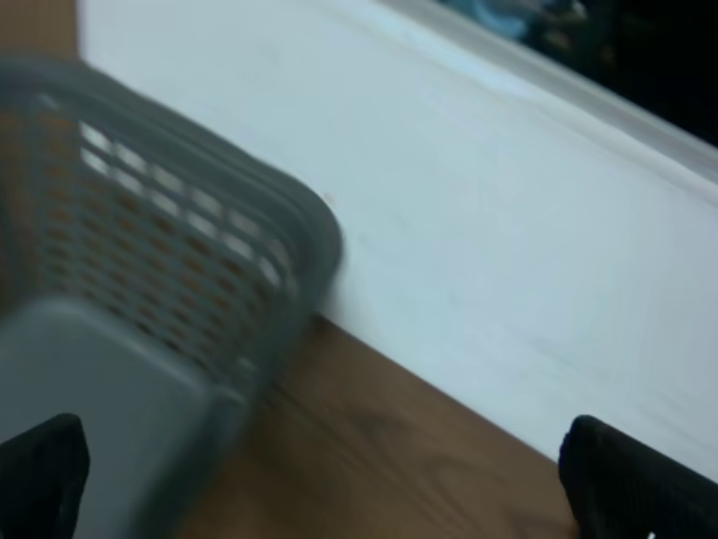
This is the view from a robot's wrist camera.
**dist the surface at [350, 147] to the surface at [187, 292]?**
21.2 cm

**What's the distance to the surface at [89, 102] from the camera position?**
35.2 cm

**Can you measure the surface at [89, 102] to the surface at [609, 487]?**
39.8 cm

**So how far away from us is the surface at [425, 424] in this picture?**
59.1 cm

**Does the surface at [609, 487] or the surface at [187, 292] sit farther from the camera?**
The surface at [187, 292]

**Depth reading at the surface at [419, 342]?**
59.5 cm

